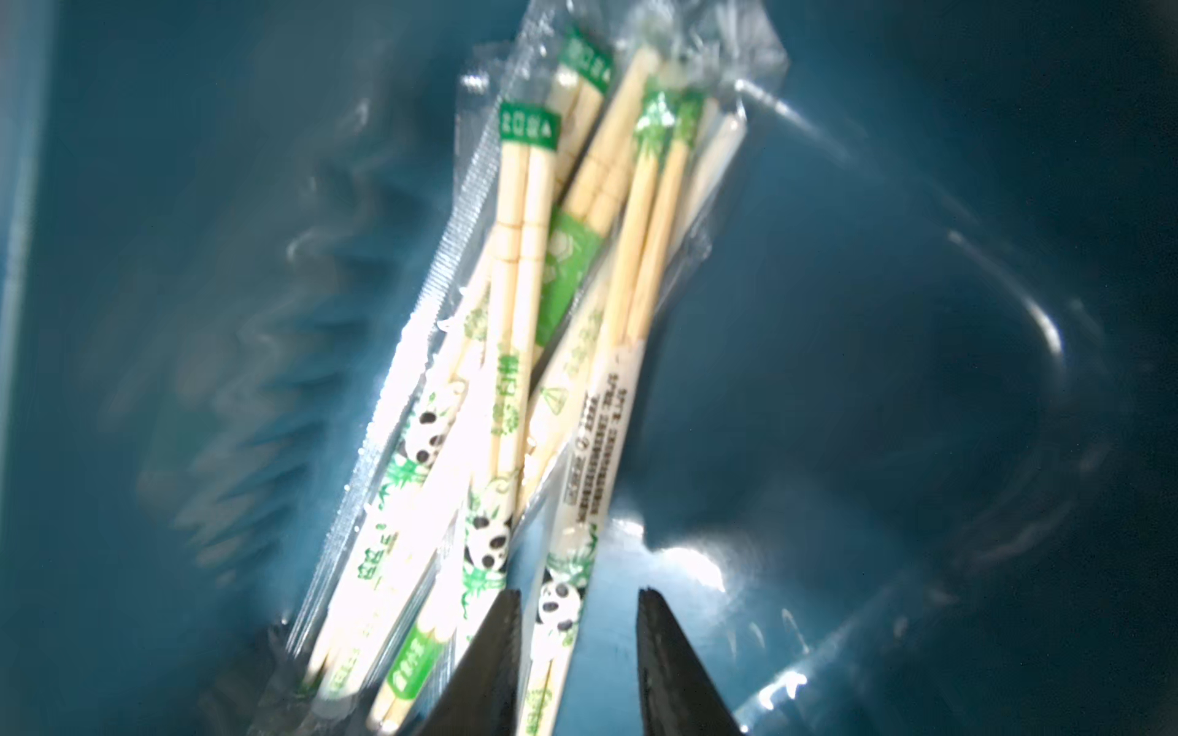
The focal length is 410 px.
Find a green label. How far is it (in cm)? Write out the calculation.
Location: (529, 126)
Edge pixels: (500, 119), (559, 130)
Size in the image = √((559 − 500)² + (130 − 119)²) = 60 px
True size ≈ 1.1 cm
Distance from the camera = focal length × true size / size in the image = 410 × 1.1 / 60 = 7.5 cm
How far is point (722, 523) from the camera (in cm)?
10.0
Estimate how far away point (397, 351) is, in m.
0.101
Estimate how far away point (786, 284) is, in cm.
8.4
